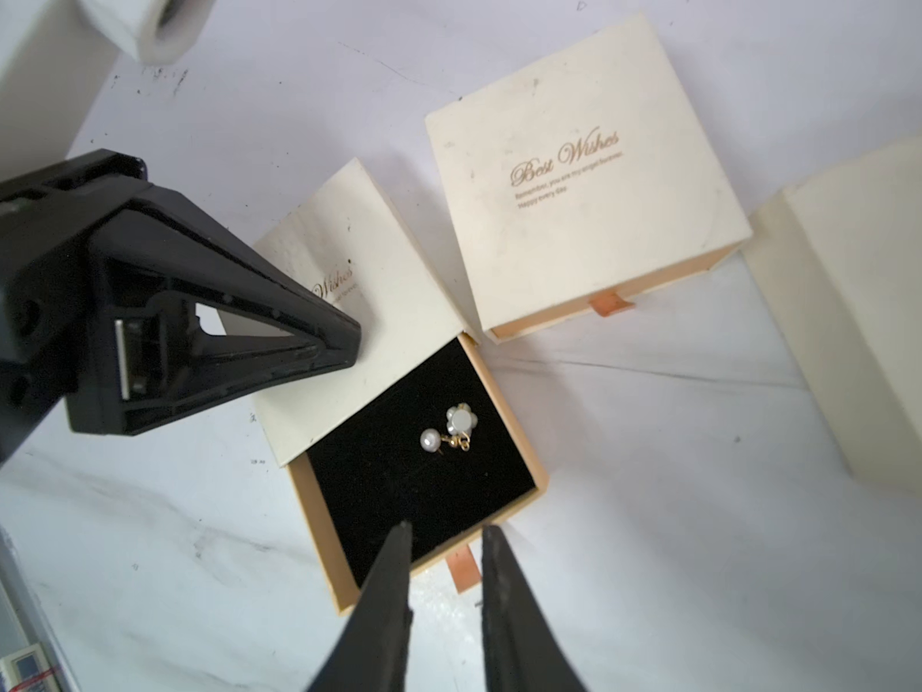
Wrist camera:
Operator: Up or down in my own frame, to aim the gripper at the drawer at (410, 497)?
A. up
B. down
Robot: B
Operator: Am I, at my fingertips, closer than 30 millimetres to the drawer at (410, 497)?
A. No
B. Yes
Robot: A
